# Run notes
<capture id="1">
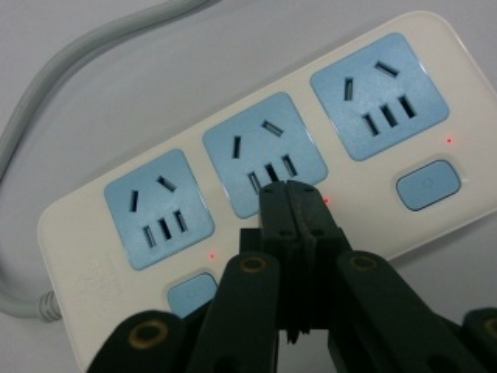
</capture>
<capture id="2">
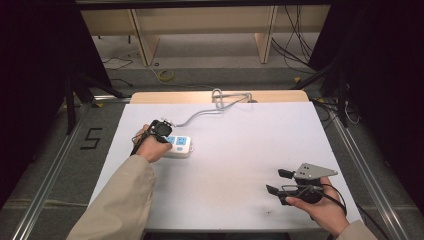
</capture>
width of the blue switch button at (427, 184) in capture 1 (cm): 1.1
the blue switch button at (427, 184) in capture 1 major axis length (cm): 1.9
